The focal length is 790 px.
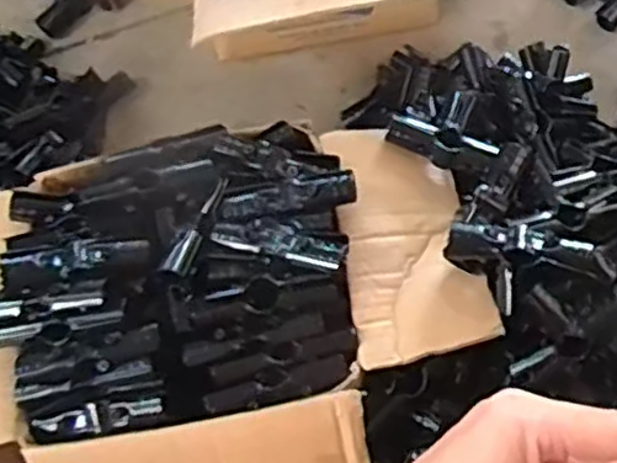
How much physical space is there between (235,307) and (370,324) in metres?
0.125

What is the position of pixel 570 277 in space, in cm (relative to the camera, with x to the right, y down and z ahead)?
(24.5, 4.3, 72.5)

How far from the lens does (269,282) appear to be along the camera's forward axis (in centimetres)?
74.3

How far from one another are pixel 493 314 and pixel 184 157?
0.346 m

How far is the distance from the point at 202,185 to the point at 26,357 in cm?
22.2

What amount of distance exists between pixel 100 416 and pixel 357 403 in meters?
0.230

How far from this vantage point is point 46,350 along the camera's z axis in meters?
0.740

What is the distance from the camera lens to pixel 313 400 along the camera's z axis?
0.723 metres

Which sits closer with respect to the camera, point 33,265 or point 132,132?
point 33,265

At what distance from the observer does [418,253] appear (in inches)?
30.95

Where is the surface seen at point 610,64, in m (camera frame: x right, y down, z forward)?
(0.399, -0.220, 1.002)

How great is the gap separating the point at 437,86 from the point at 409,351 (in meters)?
0.351

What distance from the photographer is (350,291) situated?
759mm

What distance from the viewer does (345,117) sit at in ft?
3.222

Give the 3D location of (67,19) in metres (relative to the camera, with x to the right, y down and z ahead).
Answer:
(-0.341, -0.303, 1.135)

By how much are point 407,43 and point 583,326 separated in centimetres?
49.5

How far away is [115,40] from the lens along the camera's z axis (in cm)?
113.8

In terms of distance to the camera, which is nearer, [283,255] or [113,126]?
[283,255]

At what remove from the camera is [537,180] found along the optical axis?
2.489 ft

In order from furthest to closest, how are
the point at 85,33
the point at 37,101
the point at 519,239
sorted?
the point at 85,33
the point at 37,101
the point at 519,239

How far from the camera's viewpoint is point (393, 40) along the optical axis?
40.68 inches

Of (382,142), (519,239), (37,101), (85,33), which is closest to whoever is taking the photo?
(519,239)

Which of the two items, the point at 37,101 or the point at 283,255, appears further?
the point at 37,101
